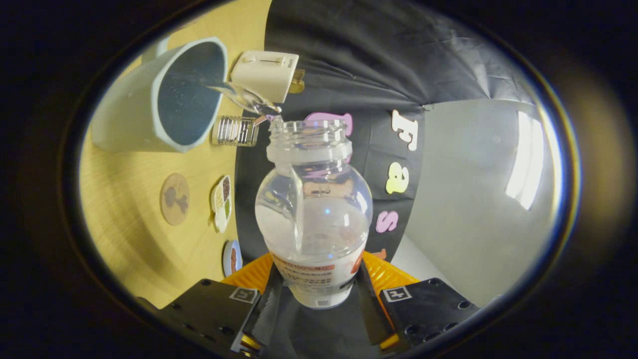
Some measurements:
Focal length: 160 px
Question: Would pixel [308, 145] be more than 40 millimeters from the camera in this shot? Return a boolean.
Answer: True

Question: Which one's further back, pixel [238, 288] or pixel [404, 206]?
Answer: Pixel [404, 206]

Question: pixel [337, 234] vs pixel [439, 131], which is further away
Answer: Pixel [439, 131]

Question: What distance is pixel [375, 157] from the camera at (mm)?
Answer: 1037 millimeters

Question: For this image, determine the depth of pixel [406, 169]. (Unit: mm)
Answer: 1193 millimeters

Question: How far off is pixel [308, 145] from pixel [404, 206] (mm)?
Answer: 1383 millimeters

